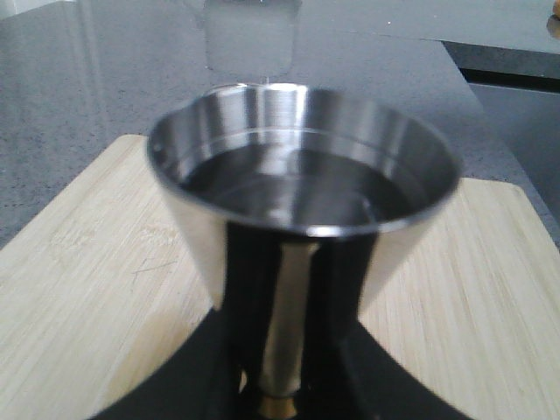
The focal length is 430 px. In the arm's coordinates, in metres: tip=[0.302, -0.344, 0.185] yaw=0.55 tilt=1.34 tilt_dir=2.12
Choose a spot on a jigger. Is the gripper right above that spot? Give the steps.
Jigger: at (302, 200)
Spot straight below the gripper: (279, 315)
Gap right in the picture ≈ 0.003 m
Gap up in the picture ≈ -0.008 m, ignoring height (the point only appears above the landing spot because of the viewpoint)
Picture right, in the arm's axes = (cos(yaw), sin(yaw)) = (cos(0.55), sin(0.55)) = (0.853, 0.523)
Picture up, in the arm's axes = (-sin(yaw), cos(yaw)) = (-0.523, 0.853)
Move = gap right × picture right + gap up × picture up = 0.003 × (0.853, 0.523) + (-0.008) × (-0.523, 0.853) = (0.007, -0.005) m
Goal = tip + move = (0.302, -0.344) + (0.007, -0.005) = (0.309, -0.349) m
Distance to move = √(0.007² + (-0.005)²) = 0.009 m
Lined up (within 0.02 m)? 0.009 < 0.02, so yes
